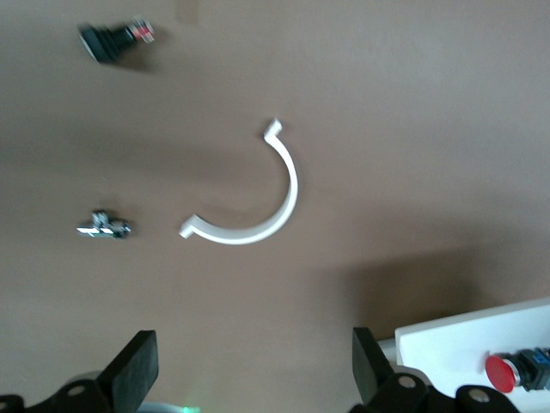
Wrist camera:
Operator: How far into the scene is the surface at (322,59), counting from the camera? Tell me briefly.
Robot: The surface at (322,59) sits about 373 millimetres away.
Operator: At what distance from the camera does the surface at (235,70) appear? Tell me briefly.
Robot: It's roughly 373 millimetres from the lens.
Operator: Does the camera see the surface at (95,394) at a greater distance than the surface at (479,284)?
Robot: No.
